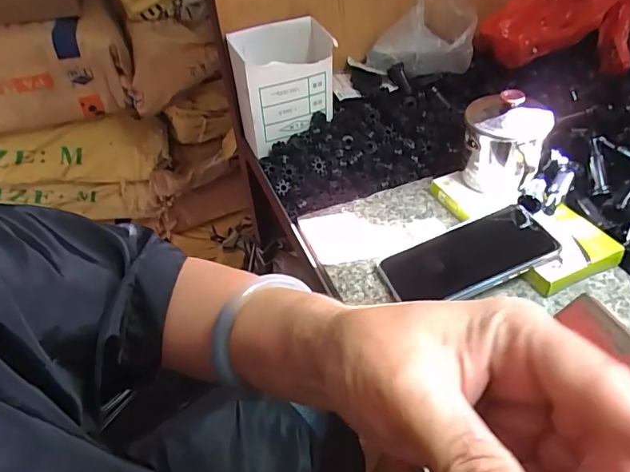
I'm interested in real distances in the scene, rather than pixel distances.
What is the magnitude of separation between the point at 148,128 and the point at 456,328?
1.068 m

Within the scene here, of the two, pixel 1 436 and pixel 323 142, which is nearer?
pixel 1 436

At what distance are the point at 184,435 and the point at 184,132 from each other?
2.616ft

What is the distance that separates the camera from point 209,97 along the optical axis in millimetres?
1086

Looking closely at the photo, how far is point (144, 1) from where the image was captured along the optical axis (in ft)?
3.213

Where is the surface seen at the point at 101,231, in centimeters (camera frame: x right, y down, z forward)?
(-14.0, -0.3, 30.0)

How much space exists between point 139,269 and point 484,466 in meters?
0.228

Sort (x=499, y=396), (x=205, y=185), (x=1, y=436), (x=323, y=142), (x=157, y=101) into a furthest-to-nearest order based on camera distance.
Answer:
(x=205, y=185)
(x=157, y=101)
(x=323, y=142)
(x=1, y=436)
(x=499, y=396)

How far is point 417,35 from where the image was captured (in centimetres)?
62.2

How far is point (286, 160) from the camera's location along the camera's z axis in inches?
23.98

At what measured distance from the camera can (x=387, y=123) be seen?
631mm

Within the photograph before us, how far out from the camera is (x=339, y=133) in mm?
635

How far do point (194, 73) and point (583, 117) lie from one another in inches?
28.80

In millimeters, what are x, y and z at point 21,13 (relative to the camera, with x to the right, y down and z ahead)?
(-612, -466, 936)

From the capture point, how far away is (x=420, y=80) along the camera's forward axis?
65.2 cm

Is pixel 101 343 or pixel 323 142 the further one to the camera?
pixel 323 142

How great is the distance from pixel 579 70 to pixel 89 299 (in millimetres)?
733

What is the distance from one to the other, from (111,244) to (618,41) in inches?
27.75

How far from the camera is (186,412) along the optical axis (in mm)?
531

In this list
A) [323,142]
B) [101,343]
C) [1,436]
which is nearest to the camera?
[1,436]

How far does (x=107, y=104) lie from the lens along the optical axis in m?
1.001

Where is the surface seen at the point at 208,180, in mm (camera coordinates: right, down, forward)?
(-301, -158, 1289)

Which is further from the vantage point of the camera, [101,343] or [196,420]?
[196,420]
